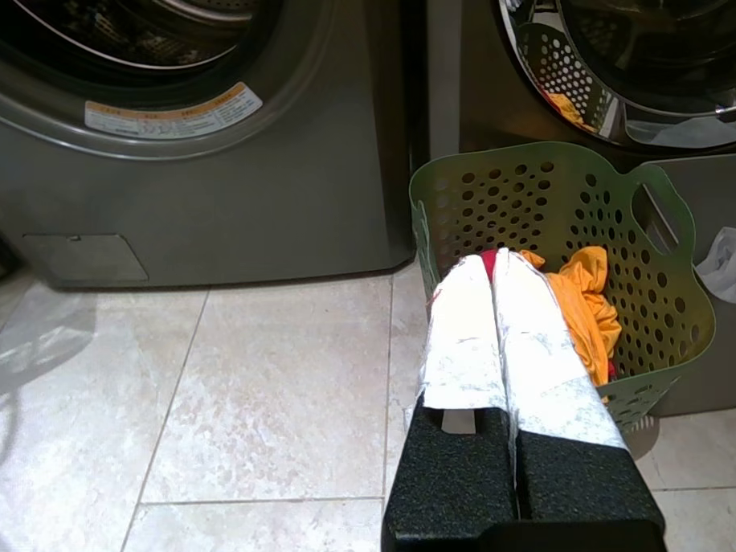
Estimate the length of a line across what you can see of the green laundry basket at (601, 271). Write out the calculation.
Real size ≈ 40.6 cm
Edges: (435, 160), (708, 343)
Apparent size = √((708 − 435)² + (343 − 160)²) = 329 px
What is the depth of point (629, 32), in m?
0.675
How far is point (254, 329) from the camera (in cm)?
90.3
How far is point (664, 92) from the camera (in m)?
0.706
